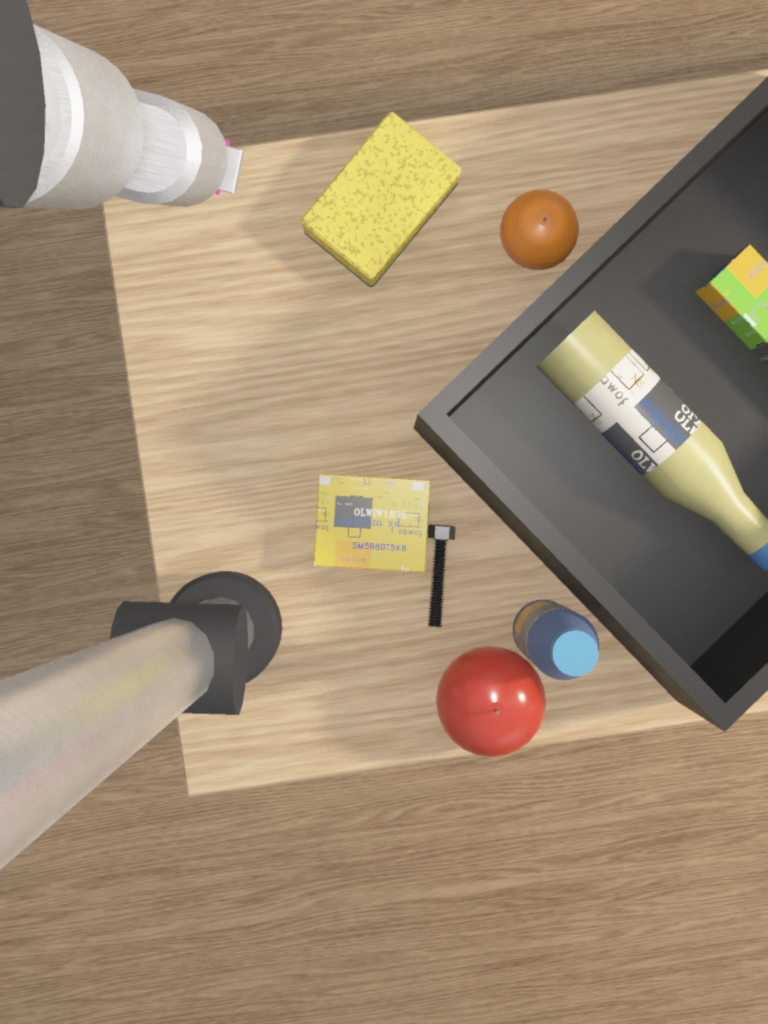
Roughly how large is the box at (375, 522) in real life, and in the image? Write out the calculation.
True size ≈ 8.5 cm
Opposite edges: (316, 519), (427, 526)
Size in pixels = √((427 − 316)² + (526 − 519)²) = 111 px
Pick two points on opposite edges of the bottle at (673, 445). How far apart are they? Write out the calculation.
True size ≈ 5.8 cm
Opposite edges: (643, 476), (700, 420)
Size in pixels = √((700 − 643)² + (476 − 420)²) = 80 px
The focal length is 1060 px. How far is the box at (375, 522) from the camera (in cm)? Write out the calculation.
Depth = focal length × true size ÷ size in pixels = 1060 × 8.5 ÷ 111 = 81.2 cm
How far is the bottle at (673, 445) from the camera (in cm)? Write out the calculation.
Depth = focal length × true size ÷ size in pixels = 1060 × 5.8 ÷ 80 = 76.8 cm
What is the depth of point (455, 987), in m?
1.52
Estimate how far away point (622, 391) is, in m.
0.78
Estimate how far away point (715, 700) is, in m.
0.72
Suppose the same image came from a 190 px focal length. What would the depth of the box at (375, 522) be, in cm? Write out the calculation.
Depth = focal length × true size ÷ size in pixels = 190 × 8.5 ÷ 111 = 14.5 cm
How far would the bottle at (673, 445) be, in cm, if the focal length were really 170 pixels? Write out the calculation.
Depth = focal length × true size ÷ size in pixels = 170 × 5.8 ÷ 80 = 12.3 cm
